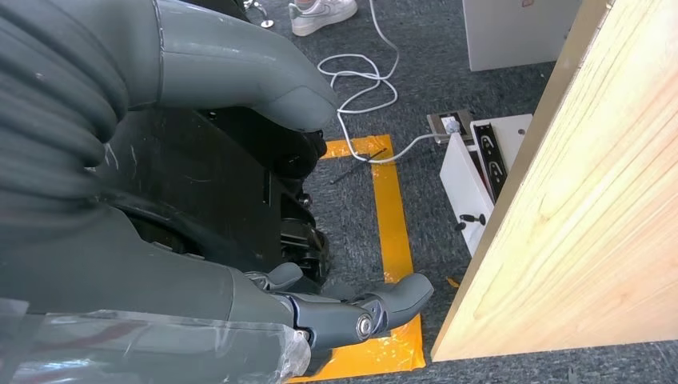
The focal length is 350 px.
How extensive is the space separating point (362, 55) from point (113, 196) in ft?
3.717

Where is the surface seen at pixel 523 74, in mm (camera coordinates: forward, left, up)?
(1032, -560, 368)

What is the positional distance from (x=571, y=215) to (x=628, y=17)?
145 millimetres

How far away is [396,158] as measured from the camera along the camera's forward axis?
90.2 centimetres

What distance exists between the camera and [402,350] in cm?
63.9

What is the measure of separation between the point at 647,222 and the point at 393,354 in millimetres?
491

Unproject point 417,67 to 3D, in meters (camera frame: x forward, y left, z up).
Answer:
(1.108, -0.258, 0.417)

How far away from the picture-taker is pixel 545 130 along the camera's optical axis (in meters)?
0.168

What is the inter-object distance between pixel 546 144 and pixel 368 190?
682 millimetres

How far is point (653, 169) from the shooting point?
19.7 cm

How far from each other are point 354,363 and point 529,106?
0.823m

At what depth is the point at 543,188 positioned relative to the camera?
0.206 m

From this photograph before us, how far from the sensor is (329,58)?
1191mm

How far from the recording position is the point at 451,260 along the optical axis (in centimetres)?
73.3

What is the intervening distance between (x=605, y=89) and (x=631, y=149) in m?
0.055

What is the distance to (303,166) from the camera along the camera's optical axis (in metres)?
0.436

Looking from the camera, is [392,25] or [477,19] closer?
[477,19]

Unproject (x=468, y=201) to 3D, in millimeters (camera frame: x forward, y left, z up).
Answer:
(705, -267, -9)

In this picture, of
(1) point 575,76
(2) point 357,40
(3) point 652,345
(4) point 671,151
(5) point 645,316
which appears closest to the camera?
(1) point 575,76

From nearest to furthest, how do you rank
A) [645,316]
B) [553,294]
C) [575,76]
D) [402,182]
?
[575,76]
[553,294]
[645,316]
[402,182]

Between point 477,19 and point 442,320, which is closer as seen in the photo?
point 442,320

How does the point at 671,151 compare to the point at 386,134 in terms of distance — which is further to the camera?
the point at 386,134

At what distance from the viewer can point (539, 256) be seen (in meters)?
0.284
